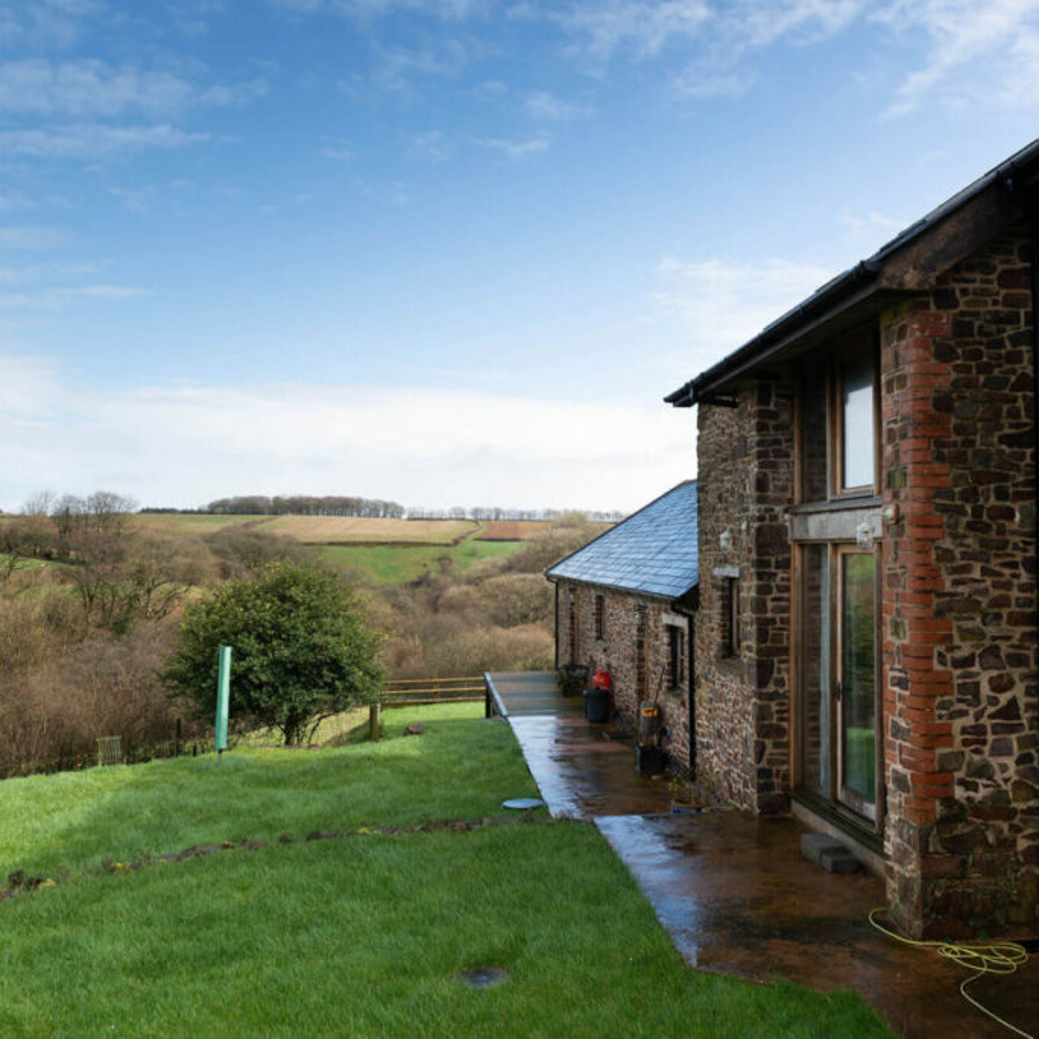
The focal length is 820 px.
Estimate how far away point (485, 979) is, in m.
5.184
